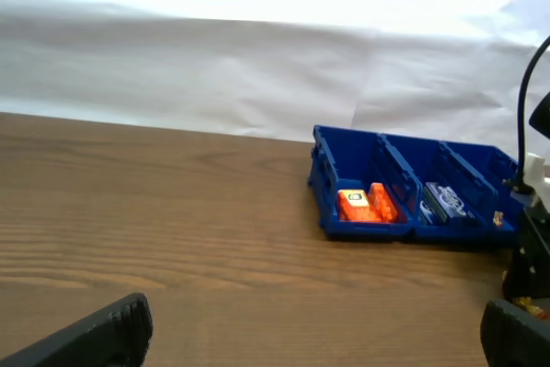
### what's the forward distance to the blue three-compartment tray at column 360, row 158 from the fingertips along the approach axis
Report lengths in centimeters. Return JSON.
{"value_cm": 41.5}

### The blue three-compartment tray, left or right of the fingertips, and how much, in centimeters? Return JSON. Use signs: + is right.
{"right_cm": 4.9}

